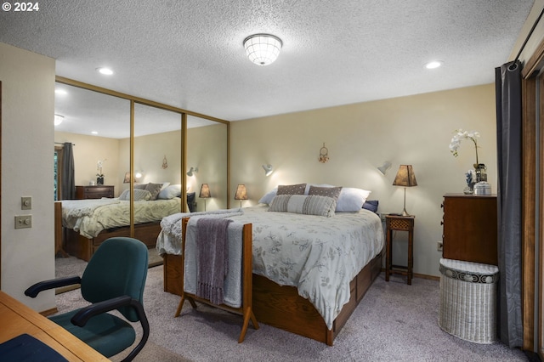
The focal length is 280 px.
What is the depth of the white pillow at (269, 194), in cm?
434.0
